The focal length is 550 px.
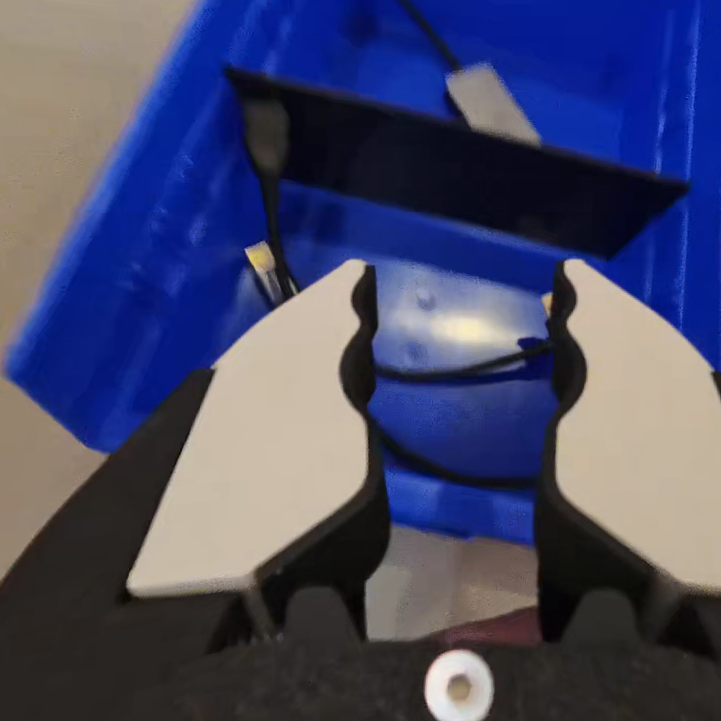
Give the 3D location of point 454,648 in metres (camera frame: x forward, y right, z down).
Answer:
(0.054, 0.010, 0.027)

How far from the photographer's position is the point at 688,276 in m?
0.196

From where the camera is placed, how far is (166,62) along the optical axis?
0.203 m

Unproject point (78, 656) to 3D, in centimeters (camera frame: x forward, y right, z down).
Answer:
(6.5, -2.6, 2.9)

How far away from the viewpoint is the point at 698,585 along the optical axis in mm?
58

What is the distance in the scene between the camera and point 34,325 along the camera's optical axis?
0.590 feet

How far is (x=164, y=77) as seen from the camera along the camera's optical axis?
0.662ft

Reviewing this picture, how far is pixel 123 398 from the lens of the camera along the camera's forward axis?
0.225m

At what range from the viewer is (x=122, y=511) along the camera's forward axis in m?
0.078

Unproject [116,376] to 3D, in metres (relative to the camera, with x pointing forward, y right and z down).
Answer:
(0.219, -0.082, 0.003)

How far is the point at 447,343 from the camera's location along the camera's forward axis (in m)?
0.276

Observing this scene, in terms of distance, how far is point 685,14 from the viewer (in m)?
0.243
